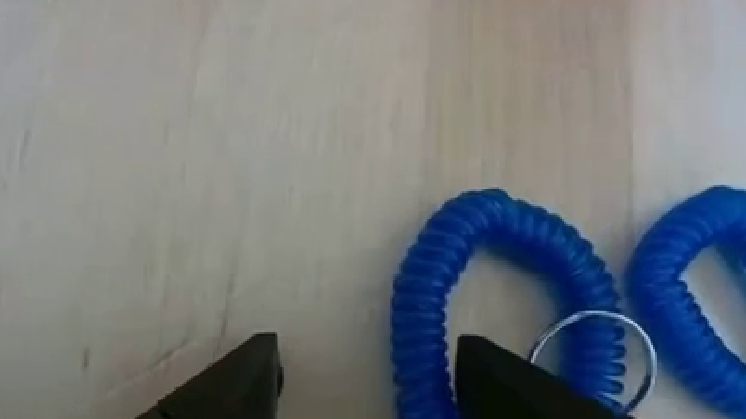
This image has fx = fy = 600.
Checking alignment with the small blue spring keychain: does the arm go left or right? Right!
How far ahead of your fingertips is the small blue spring keychain, counting only the way the gripper faces (cm)? 1.9 centimetres along the approach axis.
